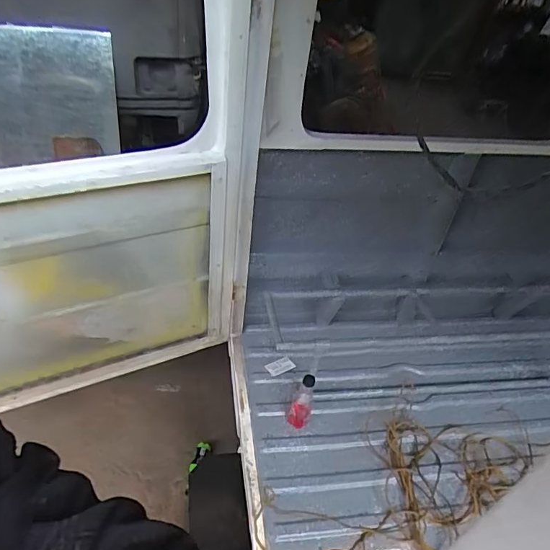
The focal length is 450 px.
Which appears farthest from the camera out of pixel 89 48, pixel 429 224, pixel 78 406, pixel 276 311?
pixel 89 48

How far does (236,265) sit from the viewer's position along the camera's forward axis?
52.50 inches

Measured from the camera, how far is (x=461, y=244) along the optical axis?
1465 mm

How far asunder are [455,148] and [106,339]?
1.077m

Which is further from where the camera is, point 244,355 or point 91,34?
point 91,34

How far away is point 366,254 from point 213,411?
3.494 ft

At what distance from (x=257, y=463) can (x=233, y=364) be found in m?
0.320

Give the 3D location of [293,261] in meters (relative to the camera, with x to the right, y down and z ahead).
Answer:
(0.059, -0.043, 1.430)

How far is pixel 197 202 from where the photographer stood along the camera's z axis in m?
1.072

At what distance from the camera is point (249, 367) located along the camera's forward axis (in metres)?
1.430

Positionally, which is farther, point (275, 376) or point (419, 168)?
point (275, 376)

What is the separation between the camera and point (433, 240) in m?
1.424

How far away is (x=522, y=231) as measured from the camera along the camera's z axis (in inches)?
55.38

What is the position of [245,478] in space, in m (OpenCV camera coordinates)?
(-0.077, 0.532, 1.162)

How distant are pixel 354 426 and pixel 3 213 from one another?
3.401 feet

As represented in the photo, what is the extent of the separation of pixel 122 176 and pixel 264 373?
75.7 cm

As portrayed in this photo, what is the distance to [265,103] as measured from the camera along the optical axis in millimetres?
1028

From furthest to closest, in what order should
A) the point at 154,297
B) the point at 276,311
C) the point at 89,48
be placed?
1. the point at 89,48
2. the point at 276,311
3. the point at 154,297

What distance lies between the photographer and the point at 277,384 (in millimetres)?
1374

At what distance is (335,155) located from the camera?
1207mm

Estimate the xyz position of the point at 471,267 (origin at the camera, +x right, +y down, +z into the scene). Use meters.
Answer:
(0.651, -0.026, 1.514)

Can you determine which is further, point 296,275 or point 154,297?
point 296,275

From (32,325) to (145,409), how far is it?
1.106 meters
